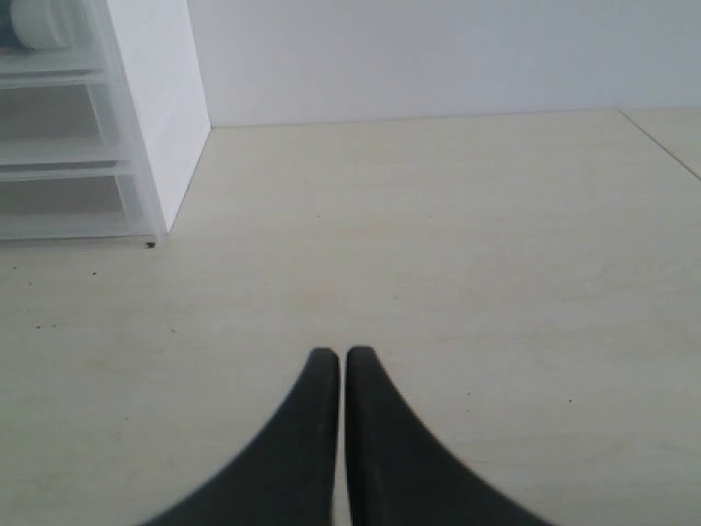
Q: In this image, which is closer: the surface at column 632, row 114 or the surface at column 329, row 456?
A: The surface at column 329, row 456
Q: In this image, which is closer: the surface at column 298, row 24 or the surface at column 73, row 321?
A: The surface at column 73, row 321
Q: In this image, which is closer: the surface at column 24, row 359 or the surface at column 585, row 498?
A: The surface at column 585, row 498
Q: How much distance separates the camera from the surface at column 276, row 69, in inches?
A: Approx. 24.9 in
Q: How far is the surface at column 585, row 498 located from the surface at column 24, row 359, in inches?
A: Approx. 13.9 in
